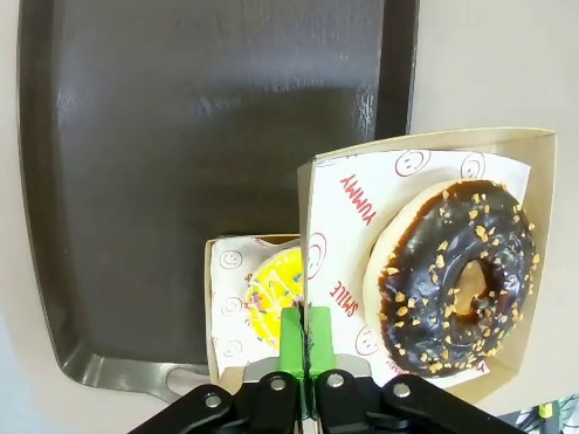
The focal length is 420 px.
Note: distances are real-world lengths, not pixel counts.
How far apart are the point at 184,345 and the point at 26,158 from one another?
0.677 feet

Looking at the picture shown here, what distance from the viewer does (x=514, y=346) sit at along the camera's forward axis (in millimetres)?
198

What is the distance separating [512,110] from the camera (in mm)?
320

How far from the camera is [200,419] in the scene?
0.291ft

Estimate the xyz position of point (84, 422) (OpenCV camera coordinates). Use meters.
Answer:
(-0.222, 0.224, 0.384)

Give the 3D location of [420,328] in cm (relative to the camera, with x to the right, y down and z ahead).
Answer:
(5.1, 4.4, 15.8)

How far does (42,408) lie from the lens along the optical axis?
1.234ft

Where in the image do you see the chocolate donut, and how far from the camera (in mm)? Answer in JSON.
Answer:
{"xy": [452, 274], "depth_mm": 156}

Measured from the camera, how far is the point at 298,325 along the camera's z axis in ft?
0.434

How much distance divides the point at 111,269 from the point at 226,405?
0.888ft

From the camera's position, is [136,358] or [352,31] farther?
[136,358]

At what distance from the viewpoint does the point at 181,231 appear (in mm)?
323

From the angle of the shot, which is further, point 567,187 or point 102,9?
point 567,187

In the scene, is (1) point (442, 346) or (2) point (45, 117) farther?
(2) point (45, 117)

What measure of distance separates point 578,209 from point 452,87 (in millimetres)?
196

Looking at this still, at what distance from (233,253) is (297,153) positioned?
0.087 m

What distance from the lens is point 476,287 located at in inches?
6.73

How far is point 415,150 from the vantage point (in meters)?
0.152
